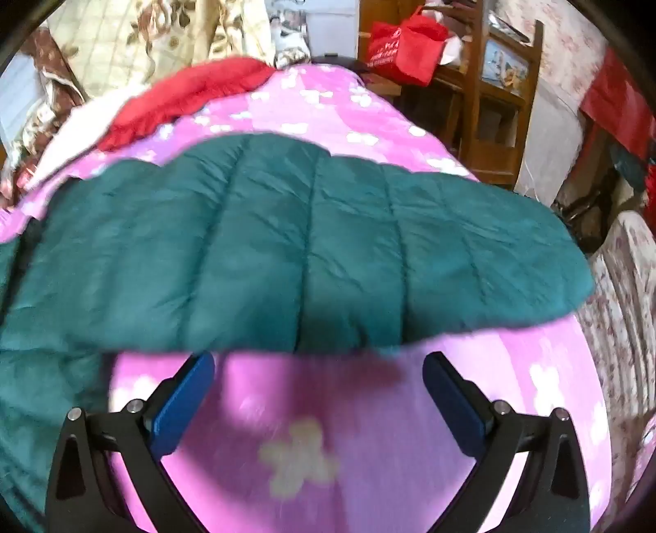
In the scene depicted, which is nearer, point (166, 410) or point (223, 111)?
point (166, 410)

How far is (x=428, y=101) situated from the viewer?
0.758 meters

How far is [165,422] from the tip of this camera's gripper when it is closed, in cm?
8.6

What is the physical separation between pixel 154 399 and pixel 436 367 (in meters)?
0.109

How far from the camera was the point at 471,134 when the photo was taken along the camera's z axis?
2.106 feet

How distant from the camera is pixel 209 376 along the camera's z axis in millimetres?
102

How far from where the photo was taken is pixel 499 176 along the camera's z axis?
2.580 feet

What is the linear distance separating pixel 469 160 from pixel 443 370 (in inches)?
37.01

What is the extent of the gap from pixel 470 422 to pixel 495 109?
1.088 m

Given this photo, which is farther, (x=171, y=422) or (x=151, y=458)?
(x=171, y=422)

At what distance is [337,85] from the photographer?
421 mm

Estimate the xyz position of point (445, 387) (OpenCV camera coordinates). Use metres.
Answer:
(0.050, 0.042, 0.084)

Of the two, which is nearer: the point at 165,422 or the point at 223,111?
the point at 165,422

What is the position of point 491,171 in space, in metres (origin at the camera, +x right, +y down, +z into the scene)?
(0.705, -0.440, 0.774)

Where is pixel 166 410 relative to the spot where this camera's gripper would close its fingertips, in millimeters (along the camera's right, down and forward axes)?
(-50, 6, -66)

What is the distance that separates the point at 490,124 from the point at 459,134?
0.188 metres

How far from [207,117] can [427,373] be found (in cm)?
42.5

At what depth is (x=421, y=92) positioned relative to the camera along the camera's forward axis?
0.733 m

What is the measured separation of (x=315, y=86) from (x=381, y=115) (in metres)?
0.159

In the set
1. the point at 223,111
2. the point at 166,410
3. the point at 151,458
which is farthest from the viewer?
the point at 223,111

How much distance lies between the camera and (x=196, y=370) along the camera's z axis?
0.089 metres

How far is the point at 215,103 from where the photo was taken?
1.062 ft

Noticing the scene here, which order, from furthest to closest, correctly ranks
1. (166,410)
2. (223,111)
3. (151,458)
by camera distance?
(223,111) > (166,410) > (151,458)

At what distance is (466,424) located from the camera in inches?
2.58

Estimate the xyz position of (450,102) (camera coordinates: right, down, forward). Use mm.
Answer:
(483, -644, 652)

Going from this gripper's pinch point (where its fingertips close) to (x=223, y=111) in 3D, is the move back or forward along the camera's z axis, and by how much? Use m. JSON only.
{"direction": "forward", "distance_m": 0.189}
